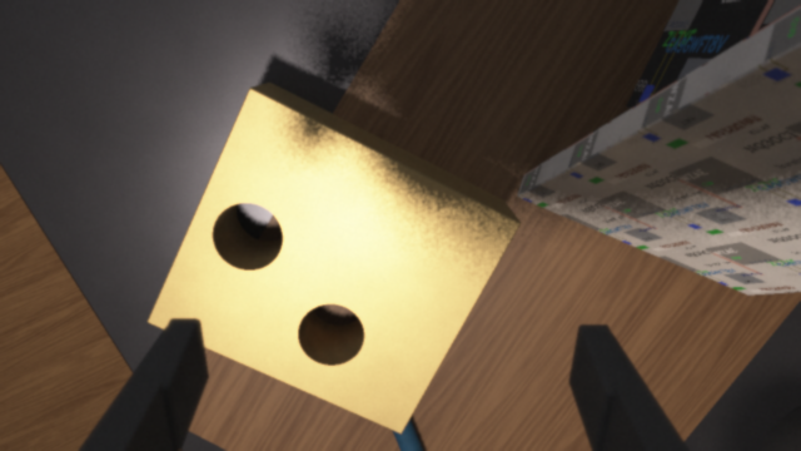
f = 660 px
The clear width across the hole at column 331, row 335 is 0.027 m.
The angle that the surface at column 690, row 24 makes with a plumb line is 0 degrees.
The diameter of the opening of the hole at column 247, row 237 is 0.028 m.
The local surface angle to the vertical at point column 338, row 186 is 90 degrees.
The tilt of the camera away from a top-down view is 15 degrees.
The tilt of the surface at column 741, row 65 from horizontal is 90 degrees.
